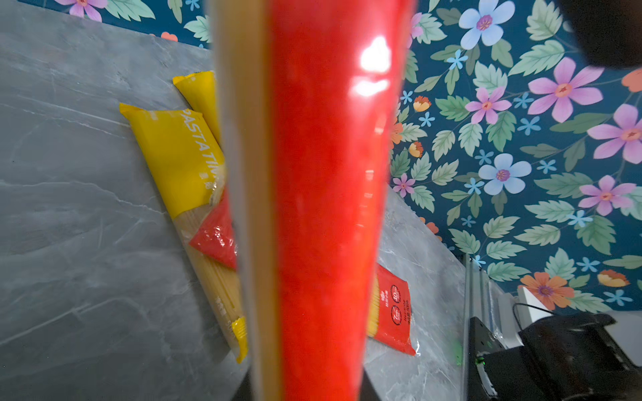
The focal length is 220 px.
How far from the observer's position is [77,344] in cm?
14.2

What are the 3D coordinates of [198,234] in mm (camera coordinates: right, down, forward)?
(-86, 23, 175)

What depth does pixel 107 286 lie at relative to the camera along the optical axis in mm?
167

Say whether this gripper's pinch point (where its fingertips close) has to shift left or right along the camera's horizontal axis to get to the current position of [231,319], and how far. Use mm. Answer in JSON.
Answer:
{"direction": "left", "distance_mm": 60}

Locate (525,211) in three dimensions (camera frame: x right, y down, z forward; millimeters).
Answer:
(479, 16, 491)

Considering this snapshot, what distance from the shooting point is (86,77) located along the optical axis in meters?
0.27

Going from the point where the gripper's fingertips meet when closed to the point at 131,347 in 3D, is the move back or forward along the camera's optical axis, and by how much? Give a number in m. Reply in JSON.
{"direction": "forward", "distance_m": 0.060}

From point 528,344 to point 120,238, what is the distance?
455 mm

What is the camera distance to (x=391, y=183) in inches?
25.42

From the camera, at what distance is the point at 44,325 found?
0.14 metres

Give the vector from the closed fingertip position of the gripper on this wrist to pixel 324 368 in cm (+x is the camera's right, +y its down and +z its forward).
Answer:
(0.4, -1.6, -4.4)

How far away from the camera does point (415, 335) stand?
307mm

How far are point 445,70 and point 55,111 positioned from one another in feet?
2.18

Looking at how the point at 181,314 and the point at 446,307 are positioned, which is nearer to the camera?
the point at 181,314

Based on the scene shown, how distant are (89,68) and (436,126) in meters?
0.65

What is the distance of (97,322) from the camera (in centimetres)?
15.2

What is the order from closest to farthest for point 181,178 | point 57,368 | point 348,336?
point 348,336
point 57,368
point 181,178

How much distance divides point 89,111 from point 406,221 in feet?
1.80

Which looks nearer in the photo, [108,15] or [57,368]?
[57,368]

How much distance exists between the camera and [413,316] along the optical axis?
1.075ft

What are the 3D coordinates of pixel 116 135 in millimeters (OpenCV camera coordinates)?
(-209, -70, 245)

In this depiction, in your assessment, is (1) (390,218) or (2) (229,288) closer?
(2) (229,288)

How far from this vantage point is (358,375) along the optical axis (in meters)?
0.06

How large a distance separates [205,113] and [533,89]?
23.84 inches

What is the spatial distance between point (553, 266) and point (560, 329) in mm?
341

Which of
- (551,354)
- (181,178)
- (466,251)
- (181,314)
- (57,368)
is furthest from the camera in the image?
(466,251)

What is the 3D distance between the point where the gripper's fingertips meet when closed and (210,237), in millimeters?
118
